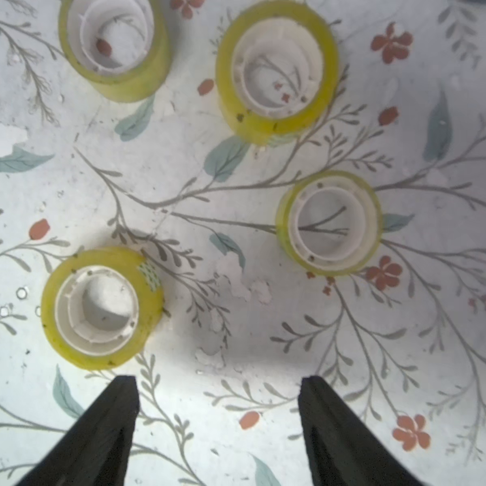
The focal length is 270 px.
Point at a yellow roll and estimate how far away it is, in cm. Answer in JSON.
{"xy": [97, 345], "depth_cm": 12.0}
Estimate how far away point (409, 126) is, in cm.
12.4
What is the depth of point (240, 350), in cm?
13.3
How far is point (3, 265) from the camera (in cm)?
13.4
